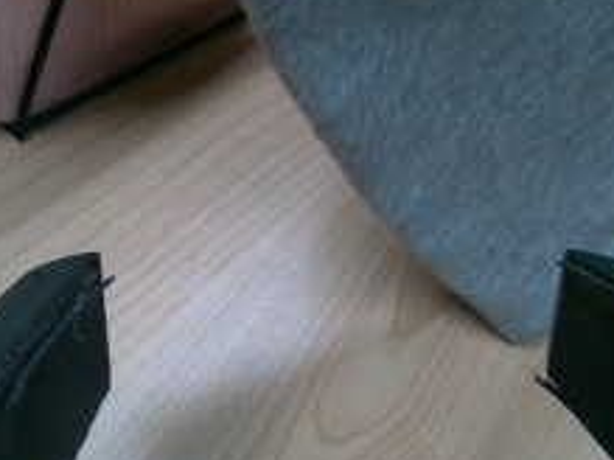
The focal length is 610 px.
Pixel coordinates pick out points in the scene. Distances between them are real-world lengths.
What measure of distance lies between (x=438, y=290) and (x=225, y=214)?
0.076m

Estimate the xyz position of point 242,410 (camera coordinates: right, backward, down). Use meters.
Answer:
(-0.018, -0.165, 0.050)

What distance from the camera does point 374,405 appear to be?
0.576 ft

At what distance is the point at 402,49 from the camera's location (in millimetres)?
142

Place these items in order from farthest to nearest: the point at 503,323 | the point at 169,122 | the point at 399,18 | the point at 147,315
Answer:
1. the point at 169,122
2. the point at 503,323
3. the point at 147,315
4. the point at 399,18

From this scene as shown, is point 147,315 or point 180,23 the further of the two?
point 180,23

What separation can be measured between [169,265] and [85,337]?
10.2cm

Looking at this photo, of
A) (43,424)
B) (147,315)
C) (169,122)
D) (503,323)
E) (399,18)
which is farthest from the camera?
(169,122)

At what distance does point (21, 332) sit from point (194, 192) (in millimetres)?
140

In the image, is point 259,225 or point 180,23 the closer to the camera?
point 259,225

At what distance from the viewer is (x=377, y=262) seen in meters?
0.208

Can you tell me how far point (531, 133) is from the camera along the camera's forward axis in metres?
0.170

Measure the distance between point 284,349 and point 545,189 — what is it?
0.089 m

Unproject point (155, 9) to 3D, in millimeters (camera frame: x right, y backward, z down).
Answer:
(-55, -218, -79)

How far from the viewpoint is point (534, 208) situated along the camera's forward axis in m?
0.184

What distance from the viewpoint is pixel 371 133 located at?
150 mm

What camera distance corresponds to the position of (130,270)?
0.182 meters

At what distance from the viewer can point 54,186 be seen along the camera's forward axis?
19.4 centimetres

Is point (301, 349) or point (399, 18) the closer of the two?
point (399, 18)

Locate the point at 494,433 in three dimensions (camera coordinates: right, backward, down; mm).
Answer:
(55, -180, 60)

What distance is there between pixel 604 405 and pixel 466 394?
10.0 cm

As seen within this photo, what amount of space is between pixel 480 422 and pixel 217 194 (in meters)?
0.111

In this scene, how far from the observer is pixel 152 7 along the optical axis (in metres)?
0.216
